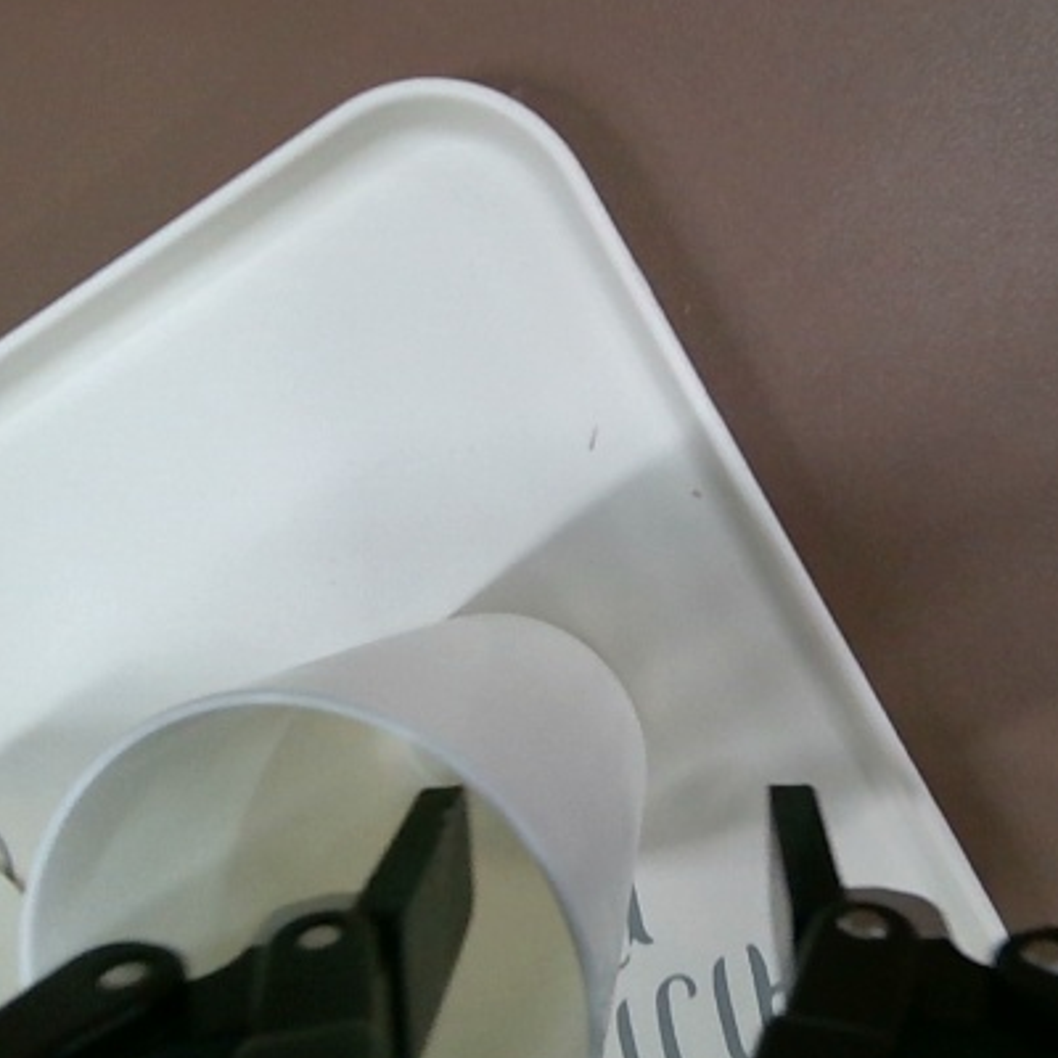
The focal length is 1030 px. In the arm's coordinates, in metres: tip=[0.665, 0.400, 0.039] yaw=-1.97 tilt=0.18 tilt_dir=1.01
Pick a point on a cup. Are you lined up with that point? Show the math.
Cup: at (532, 710)
Where the gripper would land: (613, 833)
Offset right in the image ≈ -0.011 m
Offset up in the image ≈ 0.023 m
Image right, in the arm's axes = (cos(yaw), sin(yaw)) = (cos(-1.97), sin(-1.97)) = (-0.389, -0.921)
Image up, in the arm's axes = (-sin(yaw), cos(yaw)) = (0.921, -0.389)
Move = offset right × image right + offset up × image up = -0.011 × (-0.389, -0.921) + 0.023 × (0.921, -0.389) = (0.025, 0.001) m
Target = tip + move = (0.665, 0.400) + (0.025, 0.001) = (0.690, 0.401) m
Length of the move = √(0.025² + 0.001²) = 0.025 m
Lined up (within 0.02 m)? 0.025 ≥ 0.02, so no
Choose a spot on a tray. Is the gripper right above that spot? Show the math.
Tray: at (305, 353)
Where the gripper would land: (613, 833)
Offset right in the image ≈ -0.071 m
Offset up in the image ≈ 0.079 m
Image right, in the arm's axes = (cos(yaw), sin(yaw)) = (cos(-1.97), sin(-1.97)) = (-0.389, -0.921)
Image up, in the arm's axes = (-sin(yaw), cos(yaw)) = (0.921, -0.389)
Move = offset right × image right + offset up × image up = -0.071 × (-0.389, -0.921) + 0.079 × (0.921, -0.389) = (0.100, 0.035) m
Target = tip + move = (0.665, 0.400) + (0.100, 0.035) = (0.765, 0.435) m
Length of the move = √(0.100² + 0.035²) = 0.106 m
Lined up (within 0.02 m)? 0.106 ≥ 0.02, so no
